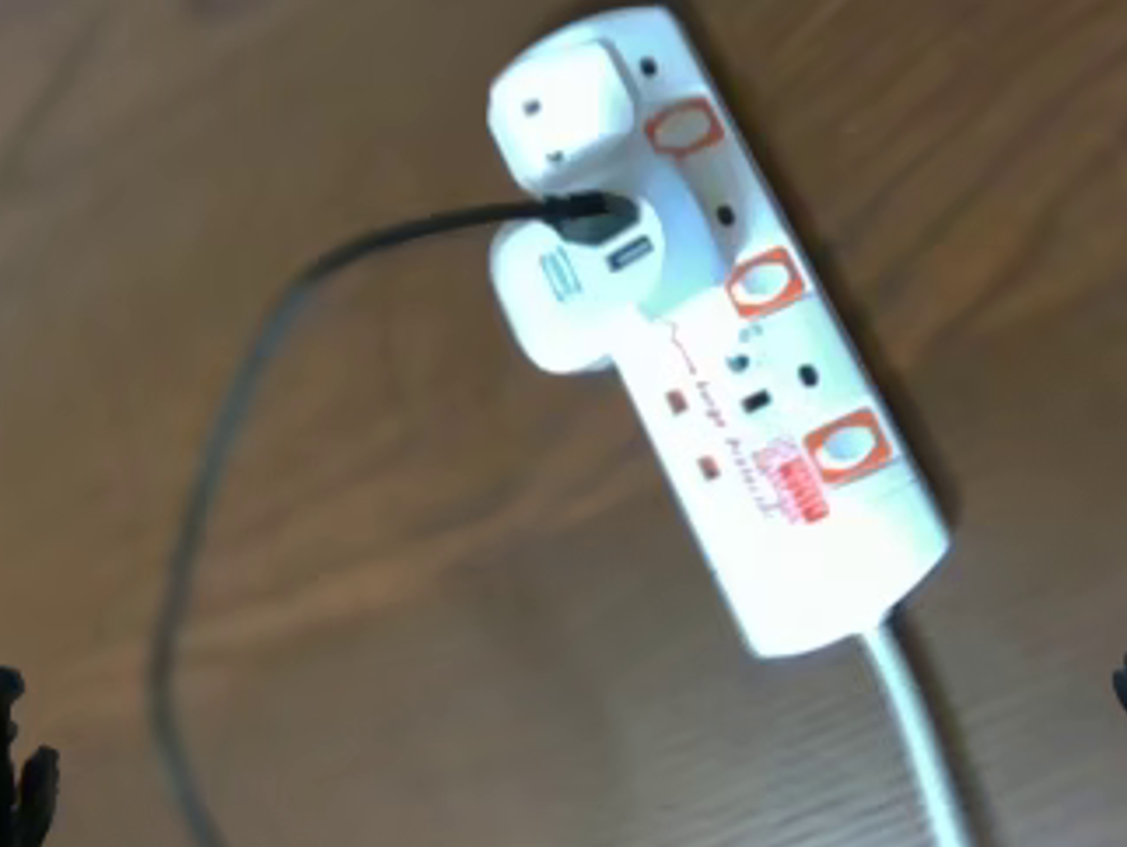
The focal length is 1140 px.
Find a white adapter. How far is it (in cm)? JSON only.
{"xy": [687, 299], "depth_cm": 32.4}
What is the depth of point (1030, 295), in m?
0.33
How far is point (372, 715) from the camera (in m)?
0.42
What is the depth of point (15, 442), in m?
0.51
